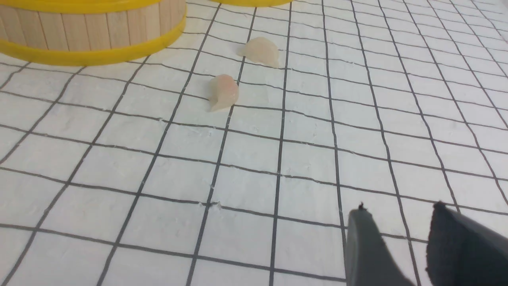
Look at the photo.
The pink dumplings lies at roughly 34 cm from the camera.
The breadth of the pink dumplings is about 3 cm.
